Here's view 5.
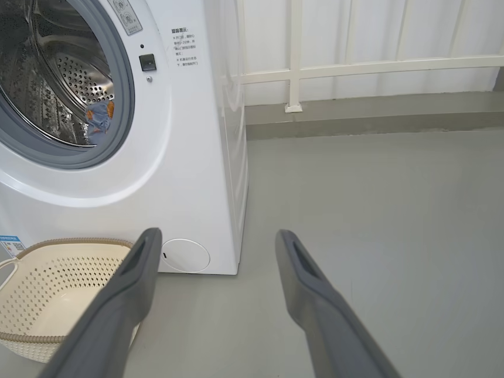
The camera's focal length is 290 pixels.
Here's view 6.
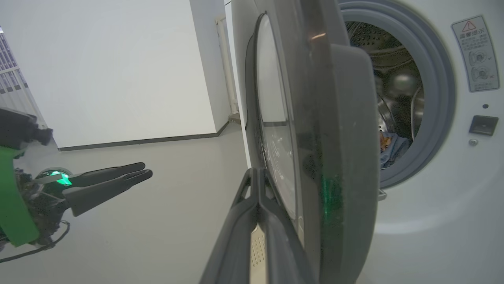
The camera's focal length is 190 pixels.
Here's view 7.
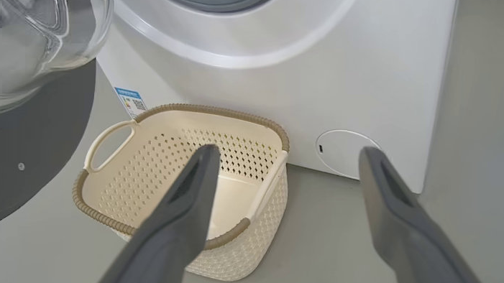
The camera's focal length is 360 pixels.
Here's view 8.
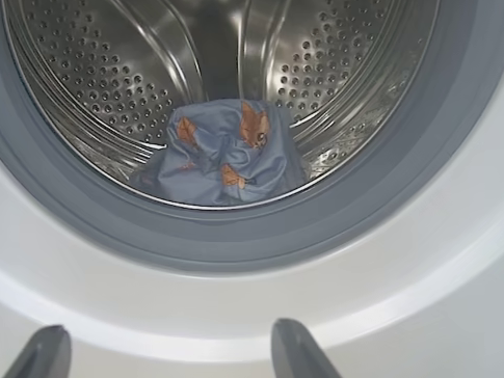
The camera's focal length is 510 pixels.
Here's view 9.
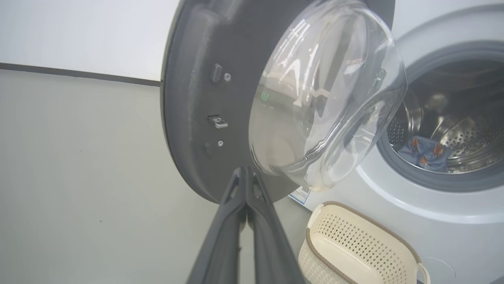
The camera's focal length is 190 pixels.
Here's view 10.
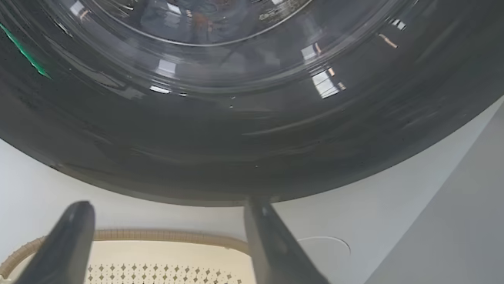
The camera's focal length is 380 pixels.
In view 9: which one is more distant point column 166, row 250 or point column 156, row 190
Point column 156, row 190

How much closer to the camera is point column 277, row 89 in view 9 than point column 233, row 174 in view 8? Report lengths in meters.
0.270m

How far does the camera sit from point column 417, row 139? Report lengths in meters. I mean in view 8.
About 0.338m

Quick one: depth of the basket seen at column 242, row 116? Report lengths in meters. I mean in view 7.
About 0.538m

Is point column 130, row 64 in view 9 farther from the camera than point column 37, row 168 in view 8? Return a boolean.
True

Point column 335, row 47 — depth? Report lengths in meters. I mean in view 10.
About 0.319m

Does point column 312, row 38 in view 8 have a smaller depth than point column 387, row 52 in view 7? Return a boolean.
False

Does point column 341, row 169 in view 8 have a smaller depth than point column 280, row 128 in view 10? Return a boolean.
False

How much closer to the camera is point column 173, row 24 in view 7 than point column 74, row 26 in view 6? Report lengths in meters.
0.889m

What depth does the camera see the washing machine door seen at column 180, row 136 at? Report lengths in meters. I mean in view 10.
About 0.299m

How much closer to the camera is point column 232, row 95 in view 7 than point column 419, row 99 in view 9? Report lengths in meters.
0.130m

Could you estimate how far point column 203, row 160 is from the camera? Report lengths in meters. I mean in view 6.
About 1.252m

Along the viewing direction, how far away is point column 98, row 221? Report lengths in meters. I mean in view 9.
About 0.541m

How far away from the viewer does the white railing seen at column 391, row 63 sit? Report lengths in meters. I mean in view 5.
About 1.149m

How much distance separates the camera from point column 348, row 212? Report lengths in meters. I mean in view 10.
About 0.441m

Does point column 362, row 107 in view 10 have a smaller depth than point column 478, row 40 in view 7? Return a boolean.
True

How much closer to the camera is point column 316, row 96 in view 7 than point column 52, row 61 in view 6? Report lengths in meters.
1.057m

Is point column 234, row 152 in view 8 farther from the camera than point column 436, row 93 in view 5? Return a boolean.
False

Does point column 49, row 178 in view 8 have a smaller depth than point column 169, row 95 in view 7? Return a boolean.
True

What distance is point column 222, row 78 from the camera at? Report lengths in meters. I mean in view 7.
About 0.514m

